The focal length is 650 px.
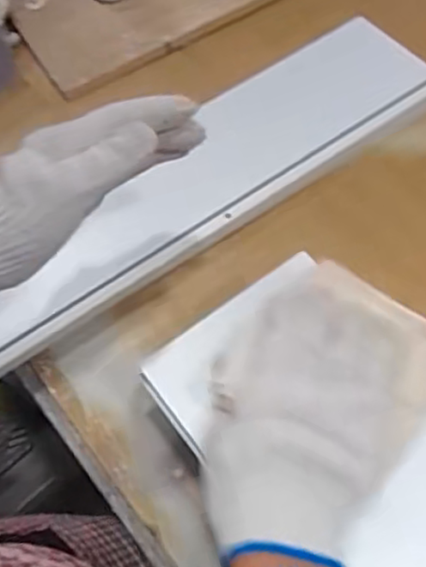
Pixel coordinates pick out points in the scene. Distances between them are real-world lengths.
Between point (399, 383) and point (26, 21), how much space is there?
688 millimetres

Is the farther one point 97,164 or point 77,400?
point 77,400

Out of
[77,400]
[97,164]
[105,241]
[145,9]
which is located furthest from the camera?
[145,9]

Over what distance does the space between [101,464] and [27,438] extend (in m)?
0.692

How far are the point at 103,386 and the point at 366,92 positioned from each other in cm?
38.7

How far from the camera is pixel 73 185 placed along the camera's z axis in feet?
1.251

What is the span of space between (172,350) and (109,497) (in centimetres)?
16.5

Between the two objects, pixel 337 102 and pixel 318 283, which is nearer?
pixel 318 283

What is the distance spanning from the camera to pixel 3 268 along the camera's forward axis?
395mm

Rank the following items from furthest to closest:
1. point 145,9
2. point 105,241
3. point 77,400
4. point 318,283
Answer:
point 145,9 > point 105,241 > point 77,400 > point 318,283

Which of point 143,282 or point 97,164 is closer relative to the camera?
point 97,164

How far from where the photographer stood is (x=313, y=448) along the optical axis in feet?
1.165

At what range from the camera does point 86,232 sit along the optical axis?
0.633 meters

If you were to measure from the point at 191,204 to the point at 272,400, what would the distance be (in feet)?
0.969

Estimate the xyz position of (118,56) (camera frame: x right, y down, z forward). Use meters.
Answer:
(-0.111, -0.273, 0.802)

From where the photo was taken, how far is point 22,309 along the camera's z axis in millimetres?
599

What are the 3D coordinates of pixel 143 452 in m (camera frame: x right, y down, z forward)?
(-0.055, 0.137, 0.534)

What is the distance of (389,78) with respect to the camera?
0.654 m

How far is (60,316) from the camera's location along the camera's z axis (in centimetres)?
59.2

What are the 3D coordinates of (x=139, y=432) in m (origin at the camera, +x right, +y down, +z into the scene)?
(-0.059, 0.124, 0.545)

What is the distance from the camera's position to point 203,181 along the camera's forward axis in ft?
2.090

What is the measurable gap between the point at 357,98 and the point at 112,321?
32.9 centimetres

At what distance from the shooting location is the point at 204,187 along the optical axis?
0.634 m
